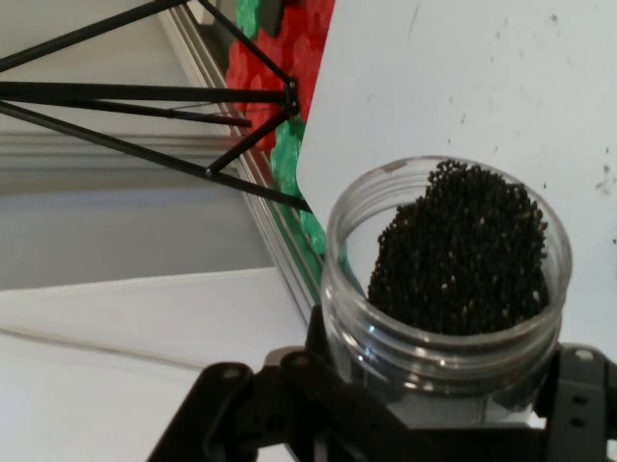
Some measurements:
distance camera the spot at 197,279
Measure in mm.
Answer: 906 millimeters
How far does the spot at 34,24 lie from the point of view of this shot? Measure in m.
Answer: 1.471 meters
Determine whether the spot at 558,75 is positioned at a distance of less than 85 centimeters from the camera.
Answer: yes
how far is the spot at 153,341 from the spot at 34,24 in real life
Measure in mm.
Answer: 1064 millimeters
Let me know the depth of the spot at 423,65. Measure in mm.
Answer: 543 millimeters
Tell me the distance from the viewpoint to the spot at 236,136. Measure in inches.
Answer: 44.9 inches
